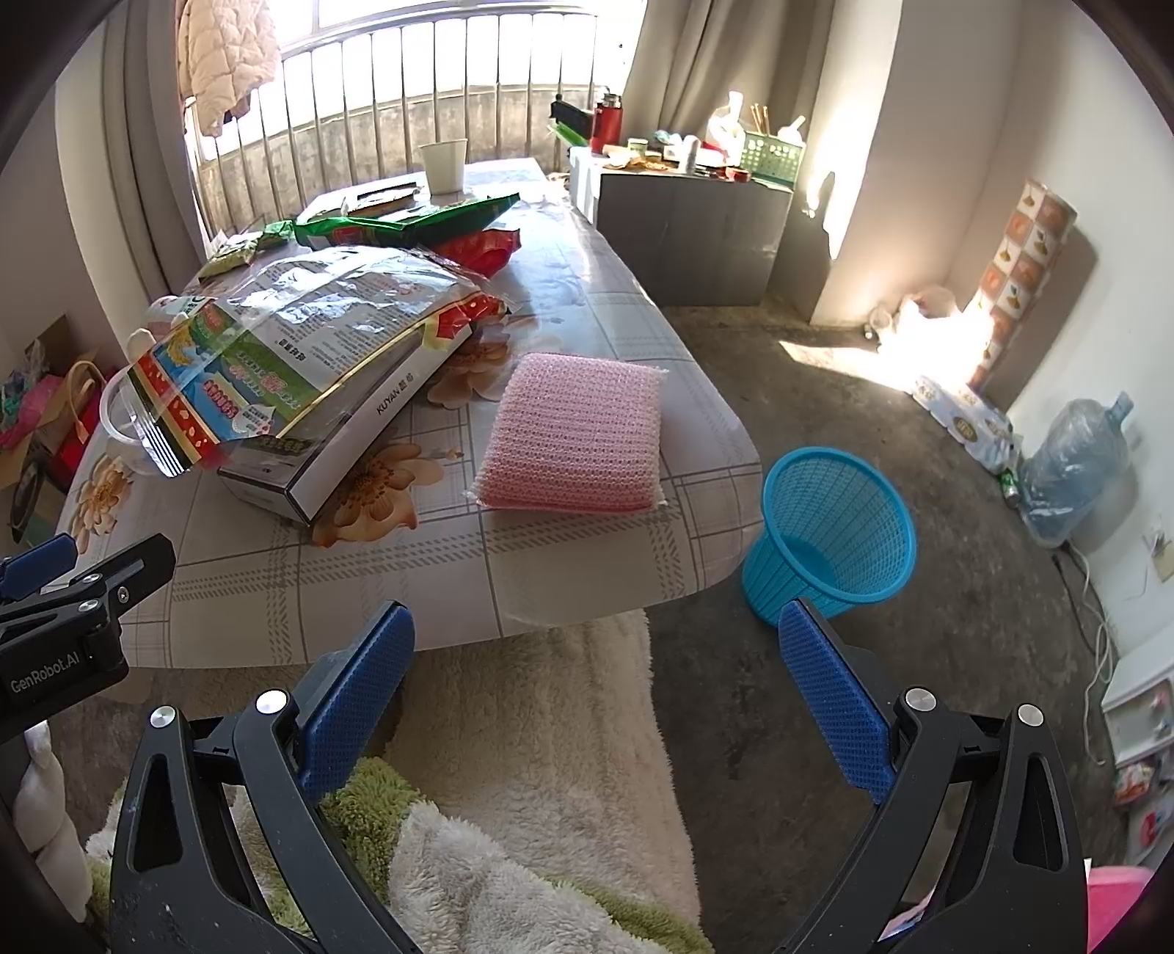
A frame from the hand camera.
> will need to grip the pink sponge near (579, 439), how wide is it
Around 3 in across.
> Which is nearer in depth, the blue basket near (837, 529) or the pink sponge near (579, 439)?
The pink sponge is the nearer one.
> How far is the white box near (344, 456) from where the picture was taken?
Close to 8 in.
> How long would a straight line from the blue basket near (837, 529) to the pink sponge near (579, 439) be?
roughly 26 in
